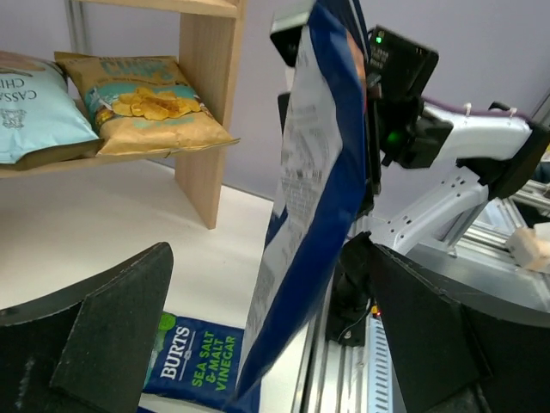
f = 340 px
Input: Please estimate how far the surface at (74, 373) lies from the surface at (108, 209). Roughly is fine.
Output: The straight-line distance between the surface at (74, 373) and the surface at (108, 209) is 70 centimeters.
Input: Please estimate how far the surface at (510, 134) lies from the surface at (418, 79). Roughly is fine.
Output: The straight-line distance between the surface at (510, 134) and the surface at (418, 79) is 22 centimeters.
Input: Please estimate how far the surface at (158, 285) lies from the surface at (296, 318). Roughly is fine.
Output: The straight-line distance between the surface at (158, 285) and the surface at (296, 318) is 6 centimeters.
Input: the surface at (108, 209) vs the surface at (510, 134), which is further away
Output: Seen from the camera, of the surface at (108, 209) and the surface at (510, 134) the further one is the surface at (108, 209).
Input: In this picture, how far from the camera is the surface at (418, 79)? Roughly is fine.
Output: Measured from the camera, the surface at (418, 79) is 32 centimeters away.
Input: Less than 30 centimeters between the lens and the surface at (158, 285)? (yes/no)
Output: yes
